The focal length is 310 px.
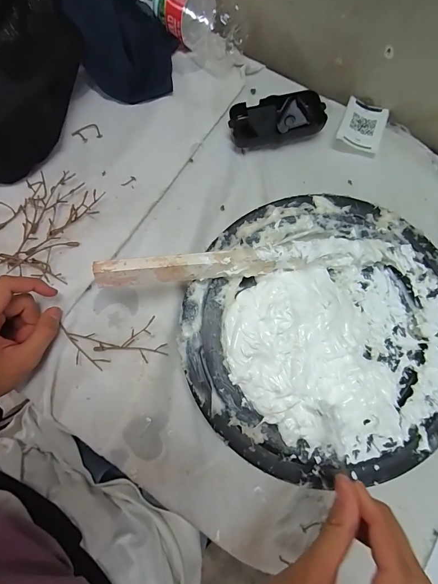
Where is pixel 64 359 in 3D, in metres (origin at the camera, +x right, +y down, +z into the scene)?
(-0.167, 0.074, 0.339)

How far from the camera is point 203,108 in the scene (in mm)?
393

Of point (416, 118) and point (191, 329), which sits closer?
point (191, 329)

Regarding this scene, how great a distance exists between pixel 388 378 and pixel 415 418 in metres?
0.039

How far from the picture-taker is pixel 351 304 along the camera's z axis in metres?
0.308

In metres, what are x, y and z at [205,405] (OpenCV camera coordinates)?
(-0.012, 0.105, 0.287)

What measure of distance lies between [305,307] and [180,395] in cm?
15.7

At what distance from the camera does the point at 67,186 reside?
385 mm

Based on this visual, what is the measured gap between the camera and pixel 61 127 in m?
0.389

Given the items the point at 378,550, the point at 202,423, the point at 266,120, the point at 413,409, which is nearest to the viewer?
the point at 378,550

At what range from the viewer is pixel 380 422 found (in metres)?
0.276

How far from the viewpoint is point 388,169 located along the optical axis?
359mm

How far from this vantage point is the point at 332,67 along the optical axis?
38.6cm

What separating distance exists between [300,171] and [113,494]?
45.3 centimetres

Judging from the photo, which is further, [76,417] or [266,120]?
[266,120]

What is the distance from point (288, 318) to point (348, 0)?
330 mm

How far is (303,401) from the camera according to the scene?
0.282 meters

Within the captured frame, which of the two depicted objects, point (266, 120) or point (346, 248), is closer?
point (346, 248)

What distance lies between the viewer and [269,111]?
14.49 inches

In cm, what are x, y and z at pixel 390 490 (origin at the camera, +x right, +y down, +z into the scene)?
(17.6, 20.4, 31.4)

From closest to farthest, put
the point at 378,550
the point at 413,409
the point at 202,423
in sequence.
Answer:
the point at 378,550 < the point at 413,409 < the point at 202,423

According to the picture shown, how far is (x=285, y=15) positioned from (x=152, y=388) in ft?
1.473

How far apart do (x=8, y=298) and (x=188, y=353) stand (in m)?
0.181
